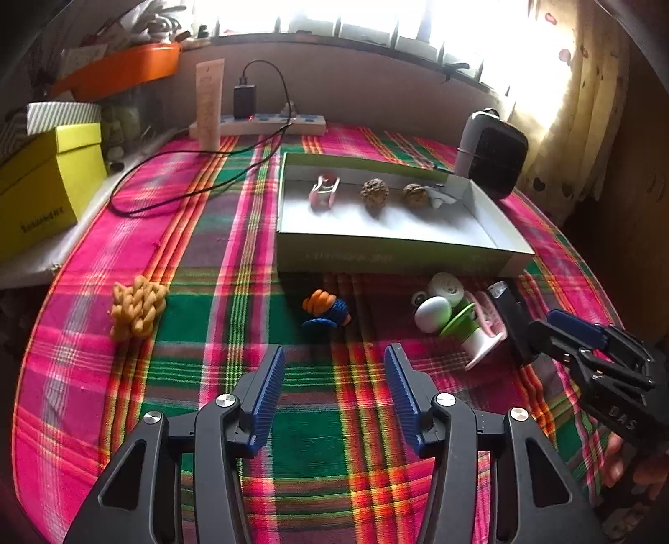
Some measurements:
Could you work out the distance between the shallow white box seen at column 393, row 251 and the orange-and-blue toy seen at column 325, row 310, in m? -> 0.07 metres
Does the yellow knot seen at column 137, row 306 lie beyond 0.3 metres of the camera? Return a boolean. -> false
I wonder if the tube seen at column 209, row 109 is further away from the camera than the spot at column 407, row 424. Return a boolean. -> true
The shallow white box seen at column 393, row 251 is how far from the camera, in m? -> 0.17 metres
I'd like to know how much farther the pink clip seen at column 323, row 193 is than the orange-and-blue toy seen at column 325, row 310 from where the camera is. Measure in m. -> 0.09 metres
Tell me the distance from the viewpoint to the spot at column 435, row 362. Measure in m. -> 0.15 metres
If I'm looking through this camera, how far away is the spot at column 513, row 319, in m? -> 0.15 metres
